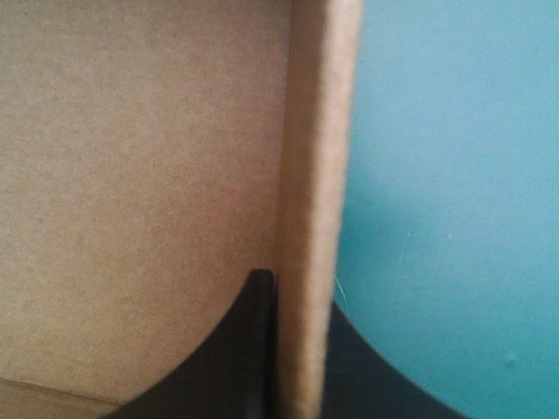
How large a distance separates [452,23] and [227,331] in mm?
136

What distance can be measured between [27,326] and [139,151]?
3.22 inches

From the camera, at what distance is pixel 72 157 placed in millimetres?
154

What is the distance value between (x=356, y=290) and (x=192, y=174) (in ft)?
0.260

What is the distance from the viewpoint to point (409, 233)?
16.8cm

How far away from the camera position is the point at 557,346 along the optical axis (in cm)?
17.0

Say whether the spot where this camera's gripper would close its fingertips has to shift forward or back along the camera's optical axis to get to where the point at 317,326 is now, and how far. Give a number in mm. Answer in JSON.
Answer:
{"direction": "back", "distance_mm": 34}

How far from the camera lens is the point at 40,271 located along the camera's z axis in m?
0.162

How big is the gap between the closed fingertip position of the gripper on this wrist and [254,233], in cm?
3.5

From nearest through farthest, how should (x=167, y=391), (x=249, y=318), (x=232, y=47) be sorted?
(x=167, y=391), (x=249, y=318), (x=232, y=47)

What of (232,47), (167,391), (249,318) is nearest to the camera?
(167,391)

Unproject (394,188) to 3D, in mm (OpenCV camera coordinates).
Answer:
(45, 0, 166)

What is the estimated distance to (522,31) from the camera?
15.7 centimetres

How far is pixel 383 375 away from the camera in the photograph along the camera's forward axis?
0.236 ft

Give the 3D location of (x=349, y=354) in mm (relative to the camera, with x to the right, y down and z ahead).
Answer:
(13, 30, 79)

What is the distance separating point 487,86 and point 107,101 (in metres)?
0.137

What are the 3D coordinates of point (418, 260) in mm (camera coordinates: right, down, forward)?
(55, 28, 169)

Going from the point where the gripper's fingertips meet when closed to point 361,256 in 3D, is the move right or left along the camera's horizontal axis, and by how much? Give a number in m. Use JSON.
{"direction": "right", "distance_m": 0.031}

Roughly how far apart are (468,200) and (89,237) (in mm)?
142

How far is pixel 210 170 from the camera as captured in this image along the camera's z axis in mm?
150

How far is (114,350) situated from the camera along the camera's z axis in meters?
0.163

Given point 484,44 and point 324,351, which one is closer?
point 324,351

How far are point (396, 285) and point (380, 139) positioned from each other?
0.058 meters

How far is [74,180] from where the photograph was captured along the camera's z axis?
0.509 feet

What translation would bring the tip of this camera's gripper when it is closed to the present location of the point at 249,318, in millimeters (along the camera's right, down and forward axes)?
(-8, -5, -31)

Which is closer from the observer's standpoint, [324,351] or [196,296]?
[324,351]

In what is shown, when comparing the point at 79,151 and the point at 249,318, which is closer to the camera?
the point at 249,318
